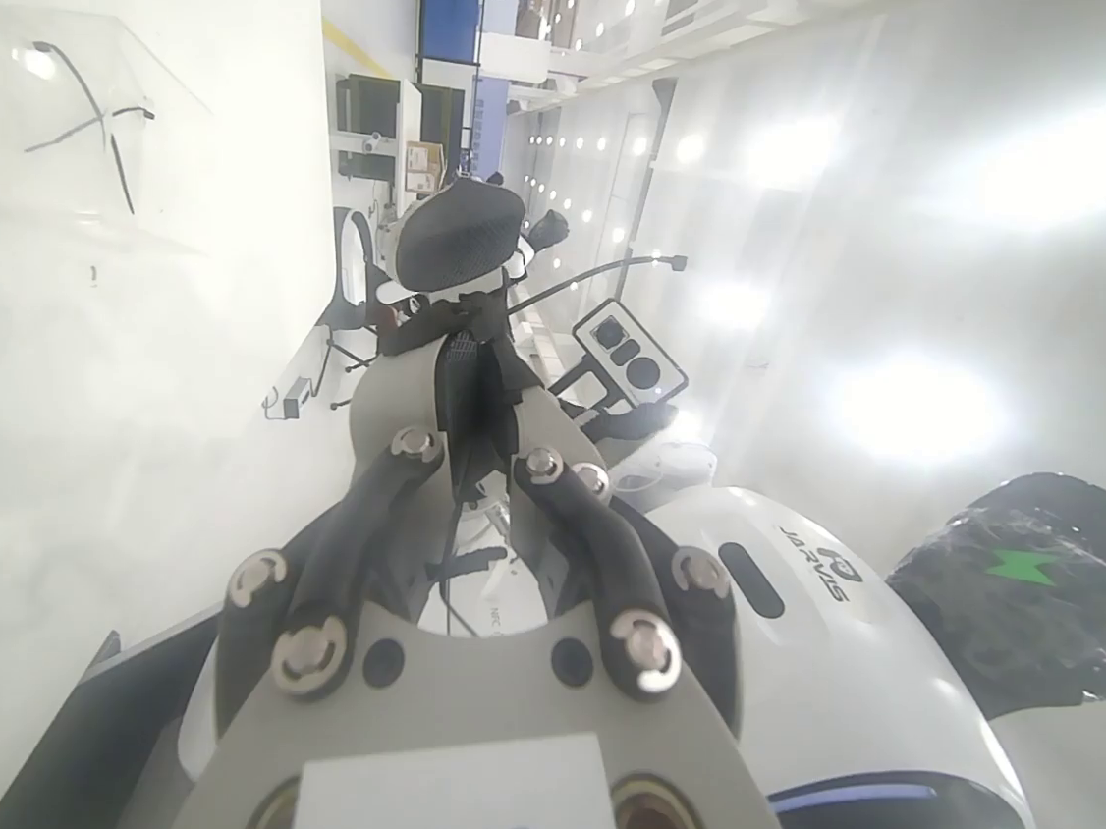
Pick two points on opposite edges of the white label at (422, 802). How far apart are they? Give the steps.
True span ~ 3.4 cm
Opposite edges: (295, 802), (610, 802)
Span in pixels = 610 - 295 = 315 px
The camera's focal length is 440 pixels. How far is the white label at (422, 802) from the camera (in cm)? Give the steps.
Depth = focal length * true span / span in pixels = 440 * 3.4 / 315 = 4.7 cm
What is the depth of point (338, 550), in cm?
7.4
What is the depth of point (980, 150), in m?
2.912
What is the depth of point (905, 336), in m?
3.483
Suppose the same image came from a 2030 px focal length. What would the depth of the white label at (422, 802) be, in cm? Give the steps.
Depth = focal length * true span / span in pixels = 2030 * 3.4 / 315 = 21.9 cm
